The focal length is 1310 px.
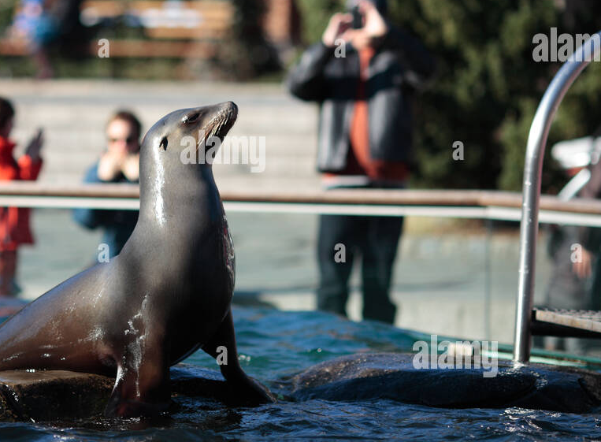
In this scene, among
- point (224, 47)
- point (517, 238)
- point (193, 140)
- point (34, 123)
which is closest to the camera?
point (193, 140)

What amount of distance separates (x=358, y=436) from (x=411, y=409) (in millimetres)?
486

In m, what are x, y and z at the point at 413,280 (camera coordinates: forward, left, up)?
(7.87, -0.67, -0.35)

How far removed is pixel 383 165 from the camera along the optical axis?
852 centimetres

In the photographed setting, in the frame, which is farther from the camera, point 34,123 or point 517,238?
point 34,123

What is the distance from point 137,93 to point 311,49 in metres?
12.1

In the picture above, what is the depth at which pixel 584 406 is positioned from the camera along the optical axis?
19.0 ft

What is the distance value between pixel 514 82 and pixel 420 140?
1.08 metres

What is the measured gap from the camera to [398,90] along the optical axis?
856cm

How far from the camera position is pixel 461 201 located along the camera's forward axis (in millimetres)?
7540

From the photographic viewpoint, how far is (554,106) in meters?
5.92

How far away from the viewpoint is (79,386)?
5334 millimetres

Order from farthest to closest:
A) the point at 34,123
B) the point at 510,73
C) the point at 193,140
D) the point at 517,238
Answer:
the point at 34,123
the point at 510,73
the point at 517,238
the point at 193,140

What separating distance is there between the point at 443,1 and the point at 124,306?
26.6ft

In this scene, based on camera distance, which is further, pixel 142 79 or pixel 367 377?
pixel 142 79

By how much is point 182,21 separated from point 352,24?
16.5 metres

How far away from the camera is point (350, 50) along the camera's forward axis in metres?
8.80

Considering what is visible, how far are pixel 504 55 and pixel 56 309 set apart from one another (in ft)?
26.6

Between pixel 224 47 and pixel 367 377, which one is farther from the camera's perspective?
pixel 224 47

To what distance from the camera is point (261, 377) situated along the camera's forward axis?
21.3 feet

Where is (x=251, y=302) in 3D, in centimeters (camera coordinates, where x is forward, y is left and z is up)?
(817, 31, -51)

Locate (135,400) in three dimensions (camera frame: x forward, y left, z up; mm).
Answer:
(5123, 647, -706)

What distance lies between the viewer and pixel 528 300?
248 inches
